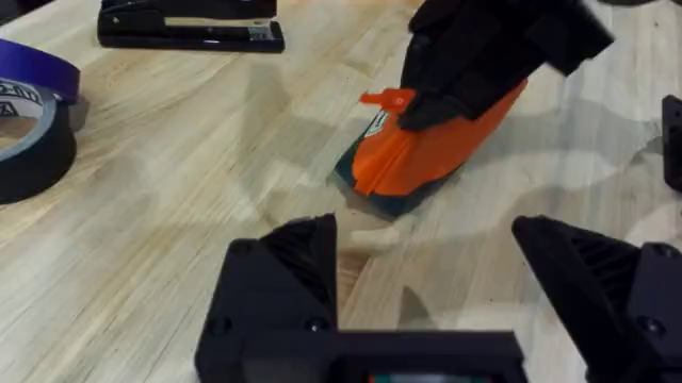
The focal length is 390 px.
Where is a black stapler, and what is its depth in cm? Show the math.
Location: (230, 26)
Edges: (97, 26), (279, 26)
Apparent span = 279 - 97 = 182 px
True span ≈ 18.1 cm
Depth = focal length × true span / apparent span = 390 × 18.1 / 182 = 38.8 cm
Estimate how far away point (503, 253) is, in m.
0.38
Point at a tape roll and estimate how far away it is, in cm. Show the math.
Location: (36, 161)
Edges: (37, 86), (37, 193)
Apparent span = 193 - 86 = 107 px
True span ≈ 7.8 cm
Depth = focal length × true span / apparent span = 390 × 7.8 / 107 = 28.4 cm
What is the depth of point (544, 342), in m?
0.34
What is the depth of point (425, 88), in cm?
23.3
